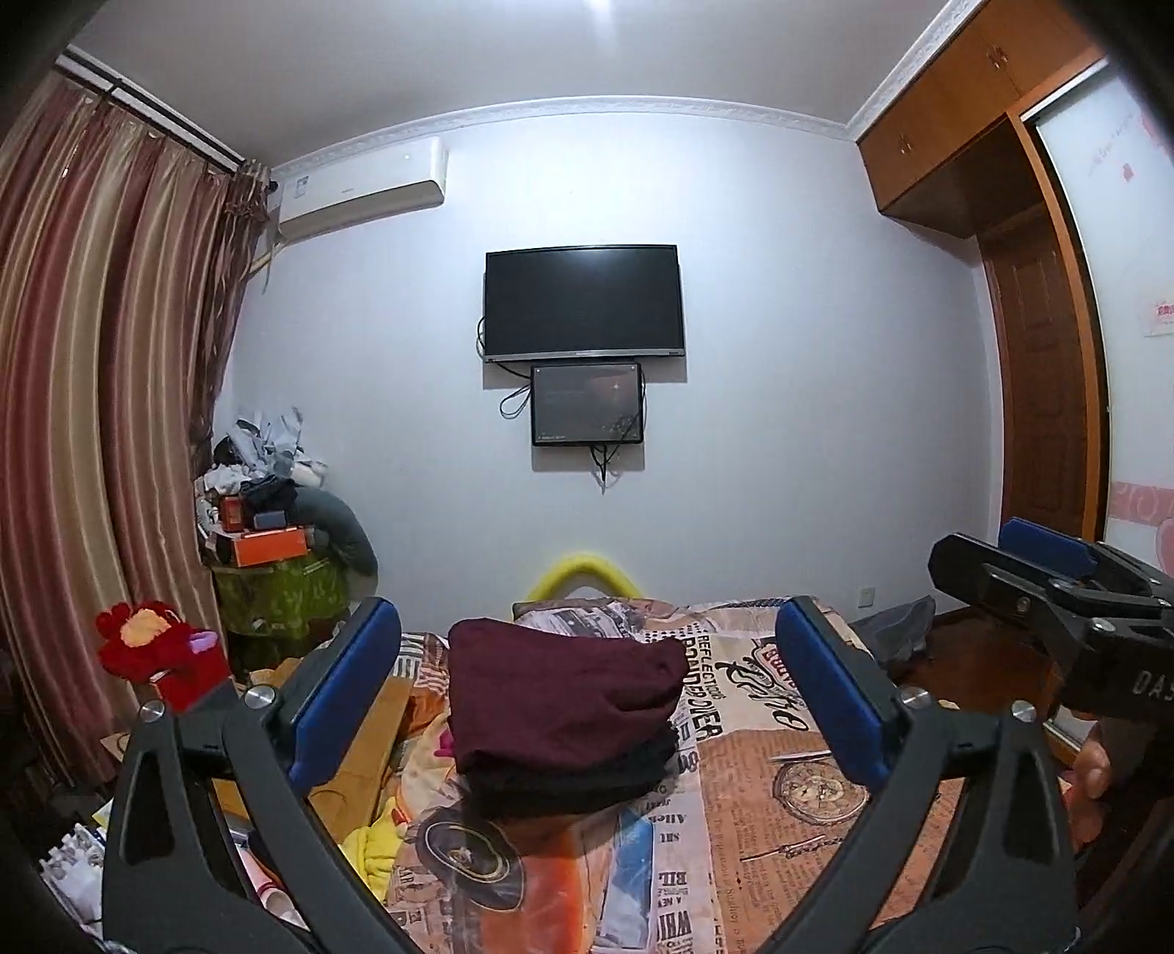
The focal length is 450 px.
Input: Tell me if the smaller dark screen would slide into a 0.2 m opening without touching the sides.
1) No 2) Yes
Output: 1)
Input: Please tell me the depth of the folded dark garment as seen from the camera.
1) 1.408 m 2) 0.771 m 3) 0.422 m
Output: 3)
